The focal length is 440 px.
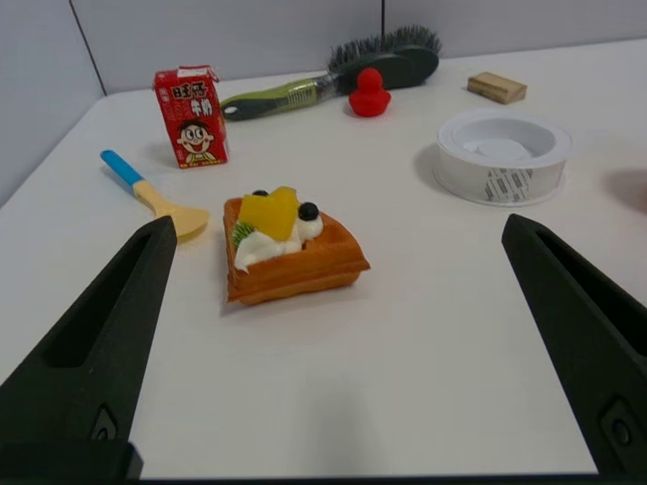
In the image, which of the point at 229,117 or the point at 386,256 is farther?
the point at 229,117

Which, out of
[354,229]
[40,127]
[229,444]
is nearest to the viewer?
[229,444]

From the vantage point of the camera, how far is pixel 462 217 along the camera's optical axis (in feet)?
1.066

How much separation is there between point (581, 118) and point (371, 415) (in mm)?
395

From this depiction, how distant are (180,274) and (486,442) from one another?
21.2 cm

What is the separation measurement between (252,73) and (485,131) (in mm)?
379

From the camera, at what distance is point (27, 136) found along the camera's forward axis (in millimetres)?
448

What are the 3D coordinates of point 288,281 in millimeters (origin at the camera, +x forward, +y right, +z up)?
(256, -21, -23)

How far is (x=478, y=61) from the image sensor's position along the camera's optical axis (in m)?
0.612

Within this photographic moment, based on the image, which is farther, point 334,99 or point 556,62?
point 556,62

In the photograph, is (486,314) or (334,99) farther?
(334,99)

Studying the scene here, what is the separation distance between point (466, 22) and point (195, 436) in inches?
24.50

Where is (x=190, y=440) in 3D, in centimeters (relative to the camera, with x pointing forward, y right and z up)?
(20.1, -6.3, -9.4)

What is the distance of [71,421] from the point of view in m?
0.063

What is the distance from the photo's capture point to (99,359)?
0.236 ft

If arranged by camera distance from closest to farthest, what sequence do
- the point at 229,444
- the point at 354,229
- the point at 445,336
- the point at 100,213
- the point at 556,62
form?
the point at 229,444
the point at 445,336
the point at 354,229
the point at 100,213
the point at 556,62

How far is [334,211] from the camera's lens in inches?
13.56

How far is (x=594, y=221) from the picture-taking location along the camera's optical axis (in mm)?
308

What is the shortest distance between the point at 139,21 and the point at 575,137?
1.806ft

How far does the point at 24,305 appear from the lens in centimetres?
28.4

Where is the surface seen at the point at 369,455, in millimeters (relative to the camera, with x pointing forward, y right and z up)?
(190, 20, -94)

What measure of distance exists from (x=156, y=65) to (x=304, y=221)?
48.3cm

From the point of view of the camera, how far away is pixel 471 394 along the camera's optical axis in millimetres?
210
